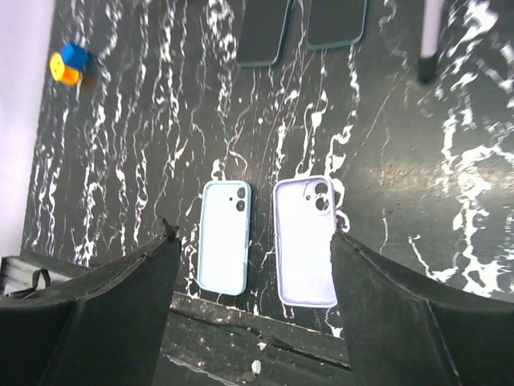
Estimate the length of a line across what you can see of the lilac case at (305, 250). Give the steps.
Real span ≈ 15.2 cm
Opposite edges: (302, 179), (309, 306)
Apparent span = √((309 − 302)² + (306 − 179)²) = 127 px
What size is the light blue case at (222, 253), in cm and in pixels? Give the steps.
Real span ≈ 15.4 cm
Opposite edges: (220, 293), (227, 181)
Apparent span = √((227 − 220)² + (293 − 181)²) = 112 px
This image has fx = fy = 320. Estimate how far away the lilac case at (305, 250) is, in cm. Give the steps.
Distance = focal length × real span / apparent span = 320 × 15.2 / 127 = 38.3 cm
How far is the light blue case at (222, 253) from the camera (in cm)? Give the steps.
Distance = focal length × real span / apparent span = 320 × 15.4 / 112 = 44.0 cm
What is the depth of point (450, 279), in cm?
30.7
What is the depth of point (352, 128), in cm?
36.8
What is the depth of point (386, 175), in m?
0.345
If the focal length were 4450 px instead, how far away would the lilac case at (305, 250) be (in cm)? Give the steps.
Distance = focal length × real span / apparent span = 4450 × 15.2 / 127 = 532.6 cm
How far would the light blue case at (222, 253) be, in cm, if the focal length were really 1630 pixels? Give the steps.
Distance = focal length × real span / apparent span = 1630 × 15.4 / 112 = 224.1 cm
